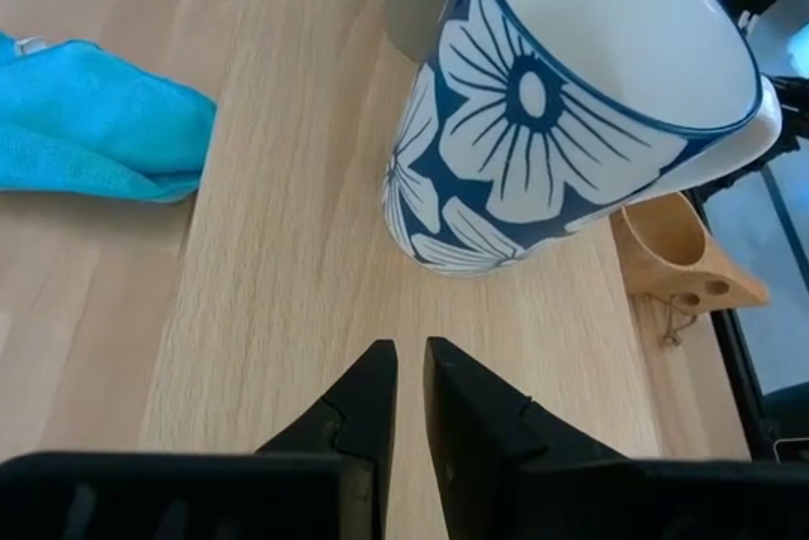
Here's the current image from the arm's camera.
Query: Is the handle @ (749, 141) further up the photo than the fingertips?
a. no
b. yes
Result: b
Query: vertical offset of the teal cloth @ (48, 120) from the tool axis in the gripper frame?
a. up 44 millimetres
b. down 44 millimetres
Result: a
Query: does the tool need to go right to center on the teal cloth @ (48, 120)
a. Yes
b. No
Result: b
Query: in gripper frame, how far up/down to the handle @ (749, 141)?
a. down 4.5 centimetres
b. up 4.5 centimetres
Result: b
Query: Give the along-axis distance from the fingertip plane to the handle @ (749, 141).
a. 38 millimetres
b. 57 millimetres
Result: a
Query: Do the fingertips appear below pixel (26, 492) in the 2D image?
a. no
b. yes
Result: a
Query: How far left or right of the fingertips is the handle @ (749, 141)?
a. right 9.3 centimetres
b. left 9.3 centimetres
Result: a
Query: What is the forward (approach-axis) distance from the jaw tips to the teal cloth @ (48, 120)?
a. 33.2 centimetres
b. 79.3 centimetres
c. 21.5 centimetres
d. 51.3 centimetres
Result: c
